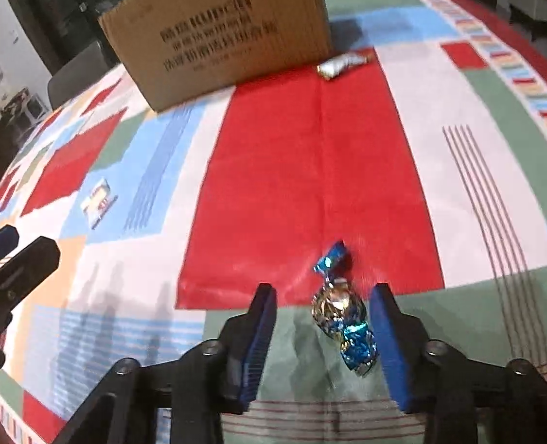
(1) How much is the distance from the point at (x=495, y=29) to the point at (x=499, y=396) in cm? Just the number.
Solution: 38.4
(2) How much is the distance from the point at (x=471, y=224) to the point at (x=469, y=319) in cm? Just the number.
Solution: 5.4
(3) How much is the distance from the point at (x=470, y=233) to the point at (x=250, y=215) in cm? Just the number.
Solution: 13.5
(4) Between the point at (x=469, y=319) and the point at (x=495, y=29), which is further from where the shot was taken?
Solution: point at (x=495, y=29)
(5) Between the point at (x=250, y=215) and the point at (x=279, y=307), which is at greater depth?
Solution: point at (x=250, y=215)
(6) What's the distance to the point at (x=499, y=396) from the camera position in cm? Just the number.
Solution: 5.0
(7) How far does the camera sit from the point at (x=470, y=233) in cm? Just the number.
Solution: 13.4
